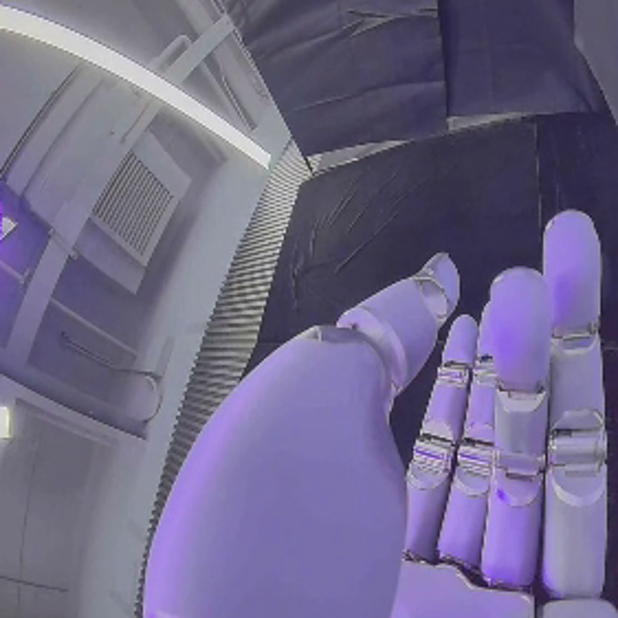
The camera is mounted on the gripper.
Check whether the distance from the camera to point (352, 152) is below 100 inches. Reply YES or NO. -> YES.
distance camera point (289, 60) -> Roughly 44 inches.
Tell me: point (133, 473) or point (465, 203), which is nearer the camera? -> Point (465, 203).
